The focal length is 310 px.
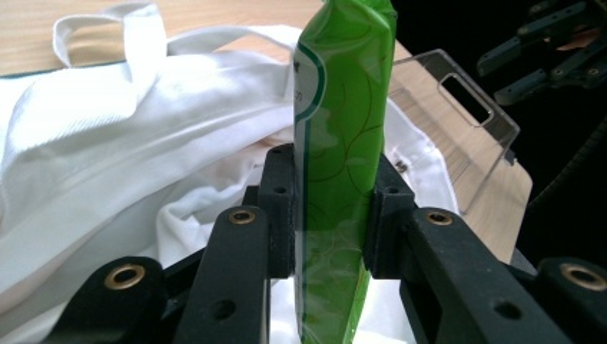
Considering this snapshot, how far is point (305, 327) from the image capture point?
0.368 feet

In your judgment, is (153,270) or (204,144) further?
(204,144)

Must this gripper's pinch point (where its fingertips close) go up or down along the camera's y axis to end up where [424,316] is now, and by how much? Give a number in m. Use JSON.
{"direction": "down", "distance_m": 0.031}

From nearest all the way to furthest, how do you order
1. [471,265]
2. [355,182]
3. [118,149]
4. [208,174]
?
[471,265] → [355,182] → [118,149] → [208,174]

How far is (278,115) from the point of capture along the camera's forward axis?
0.752 feet

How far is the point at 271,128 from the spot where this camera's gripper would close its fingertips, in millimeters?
126

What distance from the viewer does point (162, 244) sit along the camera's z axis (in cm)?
18.7

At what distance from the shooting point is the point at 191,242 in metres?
0.189

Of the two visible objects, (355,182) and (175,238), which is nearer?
(355,182)

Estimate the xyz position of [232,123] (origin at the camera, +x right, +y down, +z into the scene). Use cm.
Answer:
(-4.7, -3.2, 20.8)

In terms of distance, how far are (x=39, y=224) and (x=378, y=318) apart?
7.84 inches

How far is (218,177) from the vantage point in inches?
9.30

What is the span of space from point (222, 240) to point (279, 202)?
19 mm

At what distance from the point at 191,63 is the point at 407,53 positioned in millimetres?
509

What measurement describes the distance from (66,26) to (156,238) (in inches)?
7.43

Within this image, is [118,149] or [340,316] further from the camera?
[118,149]

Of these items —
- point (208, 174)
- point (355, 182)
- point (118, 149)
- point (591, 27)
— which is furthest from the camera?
point (591, 27)

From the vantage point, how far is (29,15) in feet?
0.822

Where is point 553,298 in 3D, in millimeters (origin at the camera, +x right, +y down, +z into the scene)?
(49, 25, 61)

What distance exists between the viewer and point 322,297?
0.332ft

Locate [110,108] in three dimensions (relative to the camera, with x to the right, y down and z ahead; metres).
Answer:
(-0.082, -0.027, 0.132)

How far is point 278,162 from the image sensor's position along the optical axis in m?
0.101

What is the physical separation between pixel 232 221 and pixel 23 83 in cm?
14.0

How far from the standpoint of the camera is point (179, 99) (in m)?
0.178

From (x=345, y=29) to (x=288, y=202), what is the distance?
0.044m

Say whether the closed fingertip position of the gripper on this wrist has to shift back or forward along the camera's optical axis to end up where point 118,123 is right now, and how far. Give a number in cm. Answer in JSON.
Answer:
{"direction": "forward", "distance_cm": 3.8}

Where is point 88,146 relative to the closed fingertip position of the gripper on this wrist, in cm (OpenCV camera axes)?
(-10.8, -1.3, 2.9)
